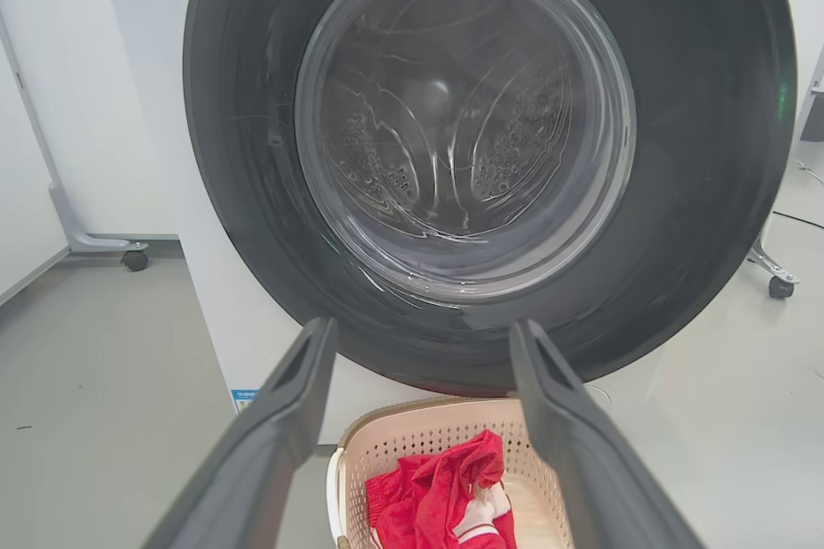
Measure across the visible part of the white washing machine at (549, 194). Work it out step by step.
Actual span ≈ 54.4 cm
Edges: (168, 194), (774, 194)
Span in the image = 774 - 168 = 606 px
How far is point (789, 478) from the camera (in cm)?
62.7
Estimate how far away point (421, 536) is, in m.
0.45
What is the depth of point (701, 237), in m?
0.35
